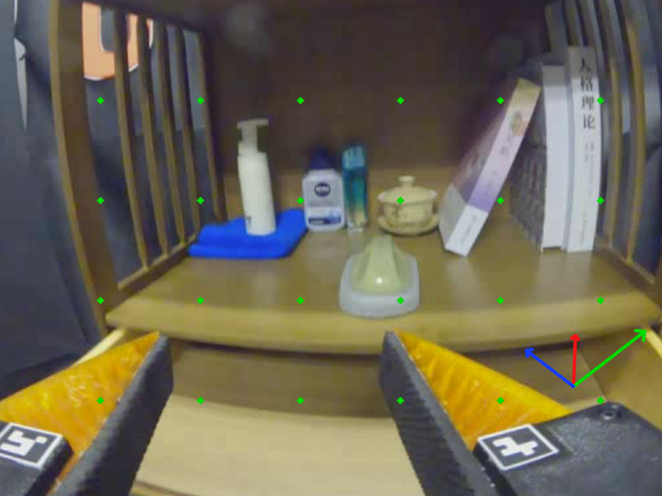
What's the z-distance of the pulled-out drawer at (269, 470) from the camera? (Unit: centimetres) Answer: Estimated at 32.1 cm.
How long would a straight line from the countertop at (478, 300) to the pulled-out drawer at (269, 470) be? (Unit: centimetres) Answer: It's about 25.8 cm.
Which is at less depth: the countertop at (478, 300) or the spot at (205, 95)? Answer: Going with the countertop at (478, 300).
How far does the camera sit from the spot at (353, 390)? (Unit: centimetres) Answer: Its depth is about 43.5 cm.
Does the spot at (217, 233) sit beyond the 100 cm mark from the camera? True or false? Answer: False.
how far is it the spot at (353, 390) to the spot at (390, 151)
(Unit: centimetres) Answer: It's about 39.4 cm.
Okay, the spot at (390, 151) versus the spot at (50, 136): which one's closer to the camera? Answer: That would be the spot at (390, 151).
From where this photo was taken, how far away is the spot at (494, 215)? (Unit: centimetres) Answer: Depth: 61.5 cm.
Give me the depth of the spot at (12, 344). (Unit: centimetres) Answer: Somewhere near 96.9 cm.
